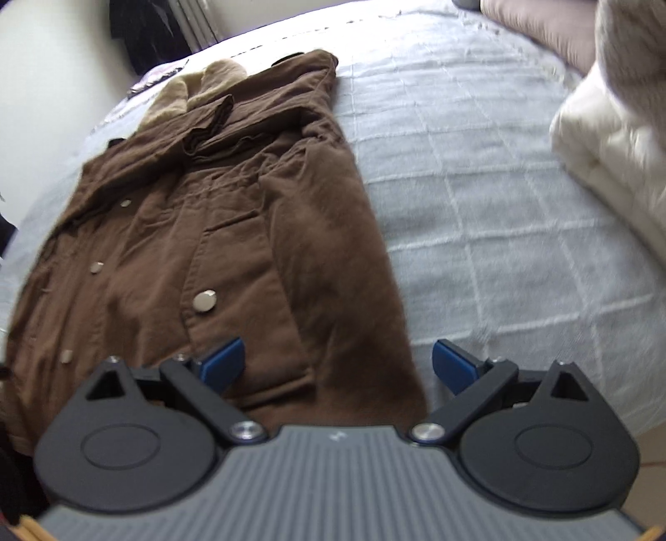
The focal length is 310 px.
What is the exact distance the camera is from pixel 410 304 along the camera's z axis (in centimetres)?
18.0

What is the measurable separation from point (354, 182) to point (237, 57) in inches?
34.76

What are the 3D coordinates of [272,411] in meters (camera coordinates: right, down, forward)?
(-0.031, 0.069, 0.138)

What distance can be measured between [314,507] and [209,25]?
2722 mm

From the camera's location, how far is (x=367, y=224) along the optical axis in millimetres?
176

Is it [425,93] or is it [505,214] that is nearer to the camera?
[505,214]

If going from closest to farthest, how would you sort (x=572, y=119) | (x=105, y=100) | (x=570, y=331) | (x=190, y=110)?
1. (x=570, y=331)
2. (x=572, y=119)
3. (x=190, y=110)
4. (x=105, y=100)

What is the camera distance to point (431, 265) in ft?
0.628

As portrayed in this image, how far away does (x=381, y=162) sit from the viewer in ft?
0.861

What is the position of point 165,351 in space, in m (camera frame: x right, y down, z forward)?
(-0.101, 0.047, 0.157)

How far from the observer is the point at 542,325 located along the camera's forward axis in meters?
0.148

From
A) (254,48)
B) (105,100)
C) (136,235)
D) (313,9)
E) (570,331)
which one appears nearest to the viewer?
(570,331)

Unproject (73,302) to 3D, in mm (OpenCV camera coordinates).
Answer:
(-285, 34, 243)

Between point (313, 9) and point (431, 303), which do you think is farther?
point (313, 9)

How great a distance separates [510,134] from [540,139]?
32 millimetres

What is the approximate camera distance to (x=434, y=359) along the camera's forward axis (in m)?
0.134

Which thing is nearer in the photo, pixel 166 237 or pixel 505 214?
pixel 505 214

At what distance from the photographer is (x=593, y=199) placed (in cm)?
18.1

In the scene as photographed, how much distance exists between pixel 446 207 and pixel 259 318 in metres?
0.154

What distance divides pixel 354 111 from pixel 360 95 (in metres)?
0.045

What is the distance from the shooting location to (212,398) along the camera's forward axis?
0.223 ft

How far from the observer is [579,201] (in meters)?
0.185

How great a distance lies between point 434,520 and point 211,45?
9.034 feet
